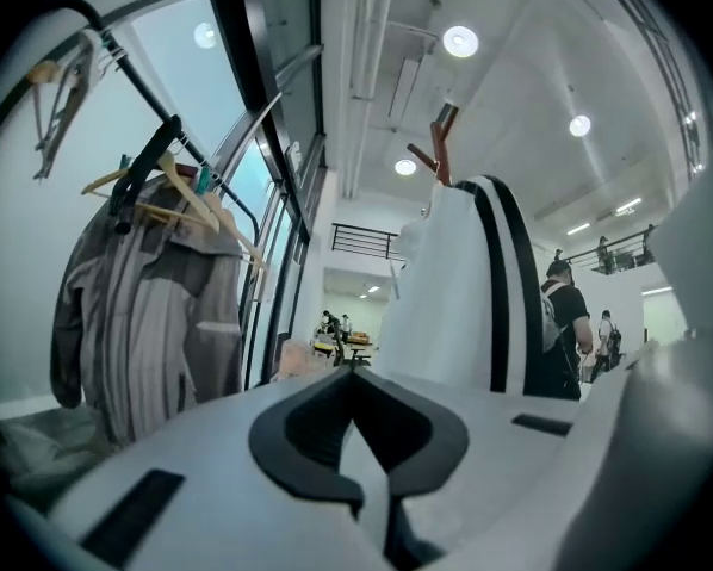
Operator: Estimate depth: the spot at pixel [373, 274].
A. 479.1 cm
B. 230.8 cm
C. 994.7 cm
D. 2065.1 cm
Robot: A
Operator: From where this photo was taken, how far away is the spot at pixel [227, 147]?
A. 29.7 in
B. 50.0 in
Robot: A
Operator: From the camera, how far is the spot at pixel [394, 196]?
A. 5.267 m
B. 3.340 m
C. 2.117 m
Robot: A
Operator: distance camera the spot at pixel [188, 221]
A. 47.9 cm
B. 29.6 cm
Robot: B
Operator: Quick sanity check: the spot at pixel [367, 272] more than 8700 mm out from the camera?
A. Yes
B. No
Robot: B
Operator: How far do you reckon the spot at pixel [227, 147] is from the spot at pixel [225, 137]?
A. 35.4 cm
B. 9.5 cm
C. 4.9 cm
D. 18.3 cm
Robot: B
